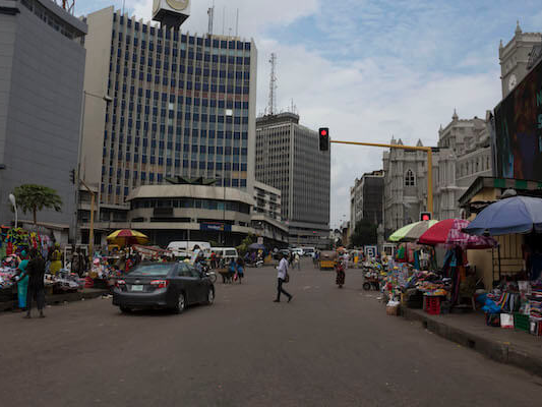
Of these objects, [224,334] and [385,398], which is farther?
[224,334]

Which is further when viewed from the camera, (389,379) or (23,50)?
(23,50)

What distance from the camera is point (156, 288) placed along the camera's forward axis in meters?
12.4

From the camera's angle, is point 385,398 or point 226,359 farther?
point 226,359

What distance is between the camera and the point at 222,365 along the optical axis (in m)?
6.57

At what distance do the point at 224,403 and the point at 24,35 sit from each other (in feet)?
212

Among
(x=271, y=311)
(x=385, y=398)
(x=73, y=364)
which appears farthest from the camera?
(x=271, y=311)

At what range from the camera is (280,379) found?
19.5 ft

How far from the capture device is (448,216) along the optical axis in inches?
2888

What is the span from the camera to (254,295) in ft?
65.0

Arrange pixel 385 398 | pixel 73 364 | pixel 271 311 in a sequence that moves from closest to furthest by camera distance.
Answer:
pixel 385 398 < pixel 73 364 < pixel 271 311

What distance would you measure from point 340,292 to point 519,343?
14.6 m

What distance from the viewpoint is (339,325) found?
11447 mm

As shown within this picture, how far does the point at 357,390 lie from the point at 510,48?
7420 cm

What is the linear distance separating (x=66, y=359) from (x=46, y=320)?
17.4ft

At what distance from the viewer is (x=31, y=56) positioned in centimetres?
5821

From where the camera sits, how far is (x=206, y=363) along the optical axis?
263 inches

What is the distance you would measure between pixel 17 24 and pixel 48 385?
6226cm

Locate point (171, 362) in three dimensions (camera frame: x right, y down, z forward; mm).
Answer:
(-1459, 2330, 6710)

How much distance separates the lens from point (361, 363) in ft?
23.0

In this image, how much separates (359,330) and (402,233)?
7901 mm

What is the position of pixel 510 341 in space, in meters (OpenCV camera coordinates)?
(4.34, 2.49, 8.33)

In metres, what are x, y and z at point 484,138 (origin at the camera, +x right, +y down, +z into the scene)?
(34.59, -10.46, 74.57)
